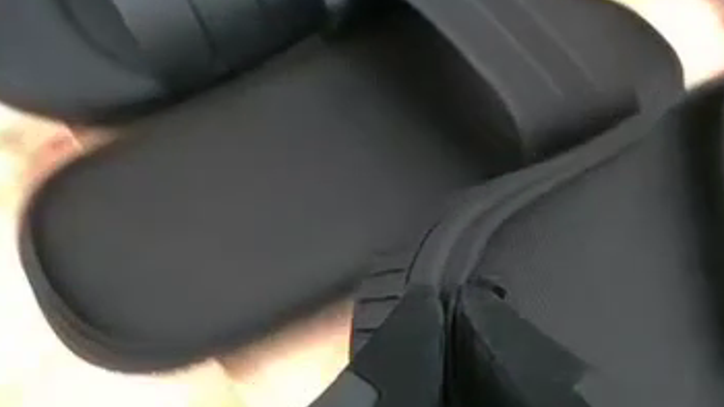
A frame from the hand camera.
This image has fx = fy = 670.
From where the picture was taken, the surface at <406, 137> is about 25.0 centimeters away.
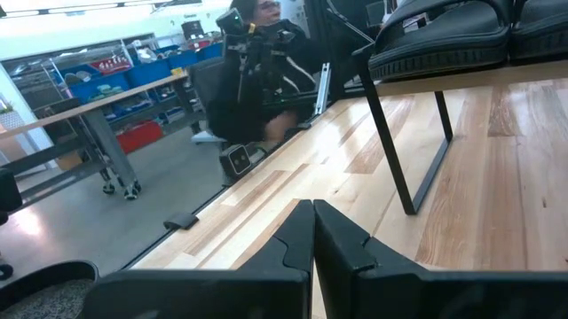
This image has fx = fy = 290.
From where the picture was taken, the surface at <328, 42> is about 76.4 centimeters away.
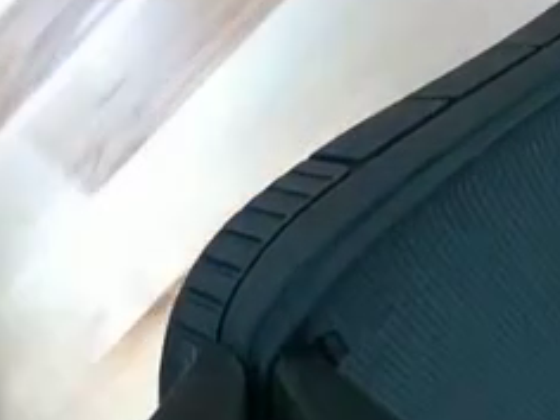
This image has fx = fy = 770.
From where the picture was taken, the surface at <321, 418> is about 7.9 centimeters away.
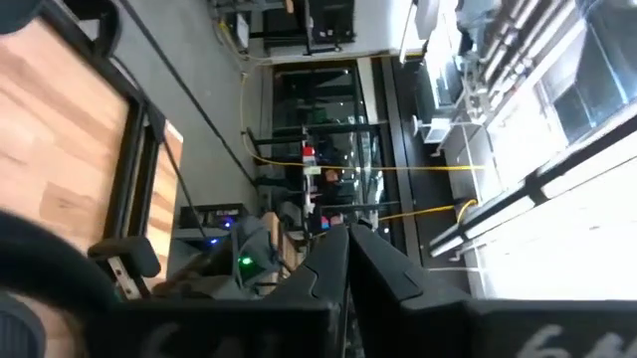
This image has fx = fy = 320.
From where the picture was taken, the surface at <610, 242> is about 230.1 centimeters away.
